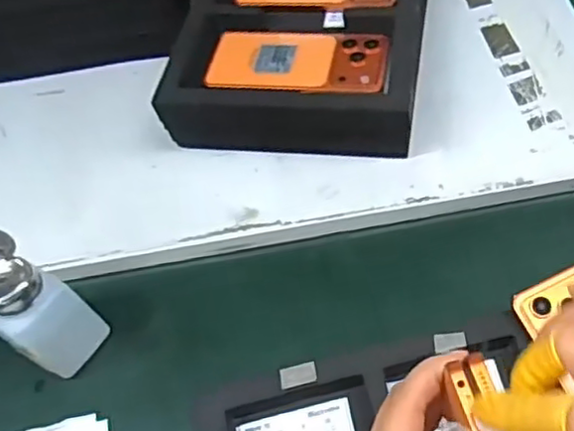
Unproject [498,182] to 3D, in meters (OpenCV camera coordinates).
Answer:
(0.184, -0.030, 0.541)

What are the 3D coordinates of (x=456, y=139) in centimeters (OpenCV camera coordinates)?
(15.6, -7.0, 57.9)

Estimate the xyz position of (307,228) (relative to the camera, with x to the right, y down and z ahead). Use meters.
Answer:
(0.019, 0.012, 0.547)

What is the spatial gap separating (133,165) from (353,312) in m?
0.264

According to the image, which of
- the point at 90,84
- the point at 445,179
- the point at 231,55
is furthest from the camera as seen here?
the point at 90,84

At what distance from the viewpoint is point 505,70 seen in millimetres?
627

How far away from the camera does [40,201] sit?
24.29 inches

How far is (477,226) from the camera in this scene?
52.7 centimetres

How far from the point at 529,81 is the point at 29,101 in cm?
50.3

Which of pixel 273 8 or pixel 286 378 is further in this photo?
pixel 273 8

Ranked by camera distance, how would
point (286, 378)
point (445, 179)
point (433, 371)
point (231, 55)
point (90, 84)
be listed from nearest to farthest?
1. point (433, 371)
2. point (286, 378)
3. point (445, 179)
4. point (231, 55)
5. point (90, 84)

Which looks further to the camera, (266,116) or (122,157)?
(122,157)

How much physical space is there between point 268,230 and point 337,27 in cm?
21.5

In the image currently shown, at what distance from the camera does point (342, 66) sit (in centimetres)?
58.7

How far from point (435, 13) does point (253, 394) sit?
0.457m

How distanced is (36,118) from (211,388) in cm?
35.2

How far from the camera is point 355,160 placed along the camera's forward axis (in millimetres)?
591

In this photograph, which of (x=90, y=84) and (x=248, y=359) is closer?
(x=248, y=359)

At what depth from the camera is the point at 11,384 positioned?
0.536m

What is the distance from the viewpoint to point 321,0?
65.7 cm

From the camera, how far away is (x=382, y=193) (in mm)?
560

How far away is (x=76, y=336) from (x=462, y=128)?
1.221ft

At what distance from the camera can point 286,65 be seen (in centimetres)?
60.2
